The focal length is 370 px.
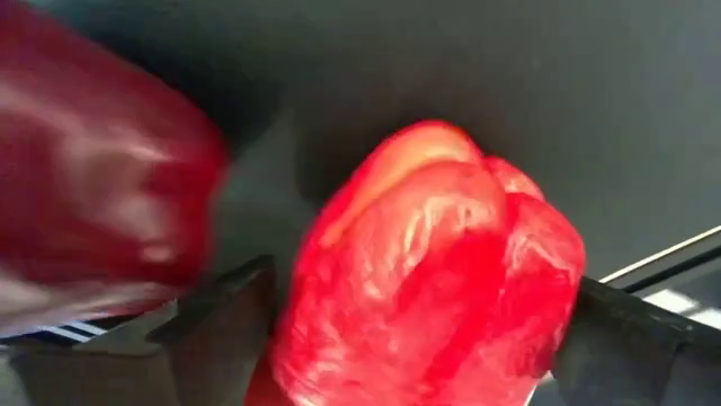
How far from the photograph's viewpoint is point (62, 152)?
0.200 feet

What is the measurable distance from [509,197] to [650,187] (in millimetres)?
71

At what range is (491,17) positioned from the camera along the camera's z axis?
3.39 inches

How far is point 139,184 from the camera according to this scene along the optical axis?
0.070m

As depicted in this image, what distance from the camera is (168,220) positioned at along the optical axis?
0.076 meters

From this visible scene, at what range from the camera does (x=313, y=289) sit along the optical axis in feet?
0.255

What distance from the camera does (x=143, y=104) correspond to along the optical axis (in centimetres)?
7.1

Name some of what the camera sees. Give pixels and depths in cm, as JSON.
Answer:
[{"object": "red pepper", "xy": [434, 271], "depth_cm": 6.8}]

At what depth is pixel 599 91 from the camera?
0.313 ft

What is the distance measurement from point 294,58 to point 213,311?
0.065 meters

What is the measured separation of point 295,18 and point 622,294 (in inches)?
3.86

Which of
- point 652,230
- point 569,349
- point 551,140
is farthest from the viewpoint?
point 652,230

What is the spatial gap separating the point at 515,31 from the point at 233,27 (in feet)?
0.228

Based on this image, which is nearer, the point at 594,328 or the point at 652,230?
the point at 594,328

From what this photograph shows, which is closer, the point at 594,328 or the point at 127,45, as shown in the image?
the point at 594,328

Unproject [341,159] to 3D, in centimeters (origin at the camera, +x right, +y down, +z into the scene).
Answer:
(-0.7, -1.5, 11.5)

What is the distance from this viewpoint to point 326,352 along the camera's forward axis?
7.7 centimetres

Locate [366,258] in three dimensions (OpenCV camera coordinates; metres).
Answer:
(0.001, 0.010, 0.070)
